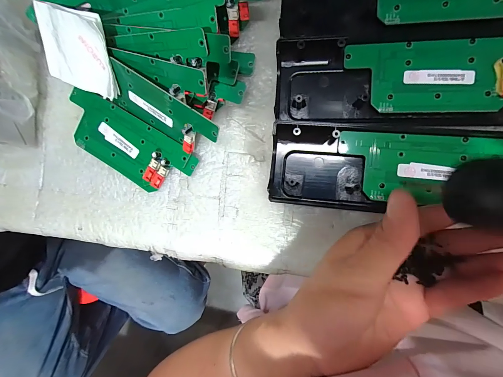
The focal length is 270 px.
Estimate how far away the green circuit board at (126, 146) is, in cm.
25.4
